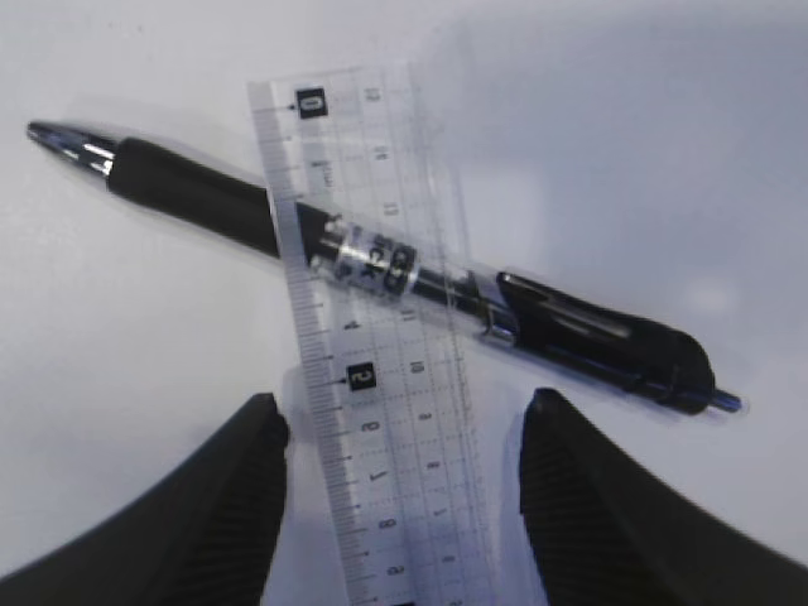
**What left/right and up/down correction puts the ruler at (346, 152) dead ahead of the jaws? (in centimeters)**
left: 1.0, up: 4.7

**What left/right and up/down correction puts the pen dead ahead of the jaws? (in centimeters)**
right: 5.0, up: 0.6

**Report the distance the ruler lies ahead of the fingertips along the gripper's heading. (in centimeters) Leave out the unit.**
1.6

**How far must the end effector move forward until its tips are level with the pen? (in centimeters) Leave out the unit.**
0.8

